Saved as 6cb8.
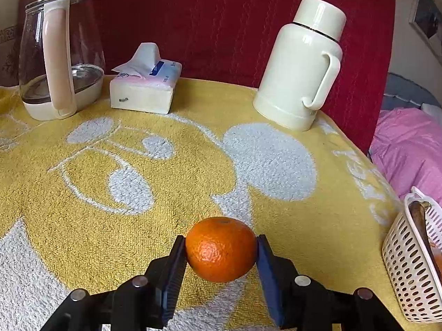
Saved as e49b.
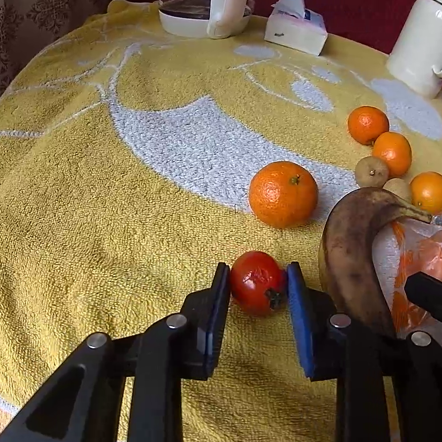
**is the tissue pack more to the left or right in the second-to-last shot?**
left

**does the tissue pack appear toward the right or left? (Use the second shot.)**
right

